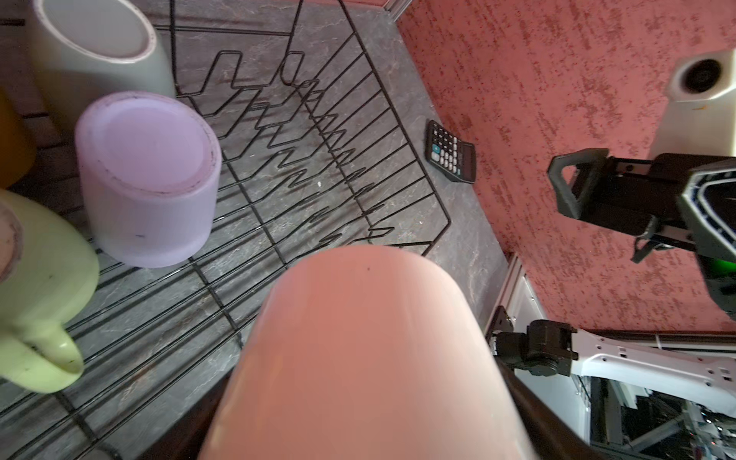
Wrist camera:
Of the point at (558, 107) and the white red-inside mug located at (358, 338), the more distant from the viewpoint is the point at (558, 107).
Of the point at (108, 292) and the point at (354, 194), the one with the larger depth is the point at (354, 194).
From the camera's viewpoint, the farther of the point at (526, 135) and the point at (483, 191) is the point at (483, 191).
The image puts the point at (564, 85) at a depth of 56 centimeters.
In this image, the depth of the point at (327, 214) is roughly 38 centimeters.
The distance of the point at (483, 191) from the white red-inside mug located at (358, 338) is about 80 centimeters.
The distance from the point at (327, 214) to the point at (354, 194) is 6 centimeters.
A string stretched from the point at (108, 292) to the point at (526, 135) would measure 79 centimeters.
